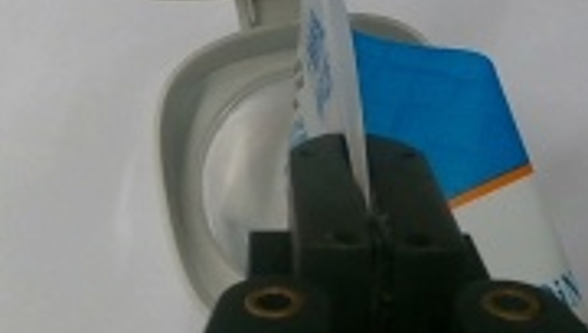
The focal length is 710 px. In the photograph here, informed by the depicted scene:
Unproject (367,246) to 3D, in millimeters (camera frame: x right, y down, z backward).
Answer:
(9, 10, -87)

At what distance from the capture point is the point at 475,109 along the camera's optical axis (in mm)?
163

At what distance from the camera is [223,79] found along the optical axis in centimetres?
18.1

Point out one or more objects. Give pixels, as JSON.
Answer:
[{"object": "thin white-and-blue strip", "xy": [328, 63]}]

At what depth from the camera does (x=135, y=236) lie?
26.7cm

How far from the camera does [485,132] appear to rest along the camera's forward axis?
0.163 m

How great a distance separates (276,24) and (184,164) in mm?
41

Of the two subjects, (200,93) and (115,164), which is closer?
(200,93)

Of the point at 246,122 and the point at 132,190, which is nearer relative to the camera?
the point at 246,122

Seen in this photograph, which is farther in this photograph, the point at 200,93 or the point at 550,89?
the point at 550,89

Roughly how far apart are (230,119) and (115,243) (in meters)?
0.102

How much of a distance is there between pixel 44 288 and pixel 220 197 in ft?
0.373

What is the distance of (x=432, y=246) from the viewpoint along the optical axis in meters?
0.088

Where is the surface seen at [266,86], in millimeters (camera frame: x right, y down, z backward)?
(-7, -21, -190)

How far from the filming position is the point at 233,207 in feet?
0.618

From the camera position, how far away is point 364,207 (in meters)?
0.097

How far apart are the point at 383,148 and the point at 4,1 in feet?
0.683

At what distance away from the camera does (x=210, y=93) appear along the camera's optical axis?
0.181 meters
